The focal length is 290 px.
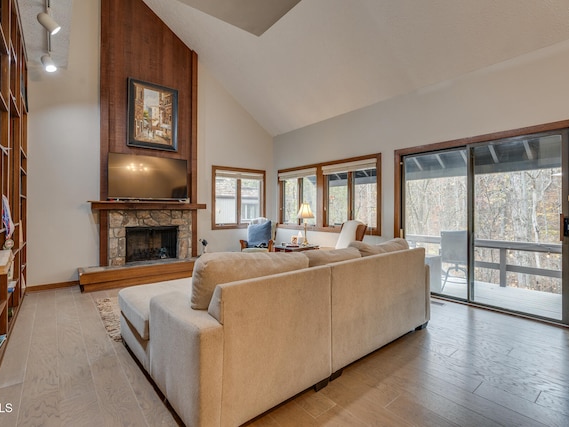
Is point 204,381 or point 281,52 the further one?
point 281,52

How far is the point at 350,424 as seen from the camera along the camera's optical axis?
5.28ft

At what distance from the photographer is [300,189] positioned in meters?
6.28

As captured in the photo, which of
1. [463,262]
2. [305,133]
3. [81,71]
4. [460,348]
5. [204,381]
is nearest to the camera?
[204,381]

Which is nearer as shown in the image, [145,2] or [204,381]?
[204,381]

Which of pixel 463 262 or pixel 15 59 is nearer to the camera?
pixel 15 59

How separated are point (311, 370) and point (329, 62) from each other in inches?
164

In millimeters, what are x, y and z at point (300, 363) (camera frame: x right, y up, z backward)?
(96, -909, -1789)

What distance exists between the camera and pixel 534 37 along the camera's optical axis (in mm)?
3027

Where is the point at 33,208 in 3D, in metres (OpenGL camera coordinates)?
(-3.62, 0.07, -4.20)

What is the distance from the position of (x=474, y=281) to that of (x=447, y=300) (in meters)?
0.43

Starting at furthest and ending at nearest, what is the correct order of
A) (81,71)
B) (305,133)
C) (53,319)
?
(305,133) > (81,71) > (53,319)

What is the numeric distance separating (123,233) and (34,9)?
3089 mm

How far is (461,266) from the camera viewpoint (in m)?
3.82

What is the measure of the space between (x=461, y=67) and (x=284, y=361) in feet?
12.7

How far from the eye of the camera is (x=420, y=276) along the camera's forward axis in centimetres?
286

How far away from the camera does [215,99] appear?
605 centimetres

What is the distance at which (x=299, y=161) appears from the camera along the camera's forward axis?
614 centimetres

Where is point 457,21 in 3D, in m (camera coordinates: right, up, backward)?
(1.84, 2.05, -3.17)

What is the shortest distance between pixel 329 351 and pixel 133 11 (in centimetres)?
605

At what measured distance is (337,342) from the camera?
2.03m

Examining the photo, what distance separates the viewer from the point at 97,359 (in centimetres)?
227

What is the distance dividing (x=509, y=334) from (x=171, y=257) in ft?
16.5
